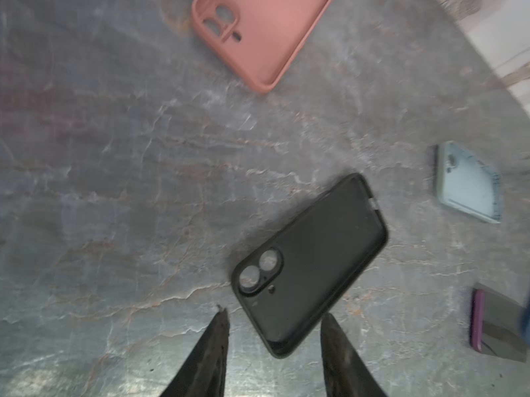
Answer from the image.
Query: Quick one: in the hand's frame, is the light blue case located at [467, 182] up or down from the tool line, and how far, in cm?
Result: Down: 3.3 centimetres.
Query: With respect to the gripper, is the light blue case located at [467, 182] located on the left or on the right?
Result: Right.
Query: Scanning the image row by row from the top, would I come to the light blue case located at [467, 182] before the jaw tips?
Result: Yes.
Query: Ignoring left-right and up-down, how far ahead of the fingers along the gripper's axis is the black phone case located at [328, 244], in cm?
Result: 9.4 centimetres.
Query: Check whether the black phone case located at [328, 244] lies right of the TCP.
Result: Yes.
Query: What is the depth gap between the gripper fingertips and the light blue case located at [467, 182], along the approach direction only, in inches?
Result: 8.4 inches.
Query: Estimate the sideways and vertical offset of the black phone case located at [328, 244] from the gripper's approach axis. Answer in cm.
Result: Right: 4.9 centimetres; down: 3.5 centimetres.
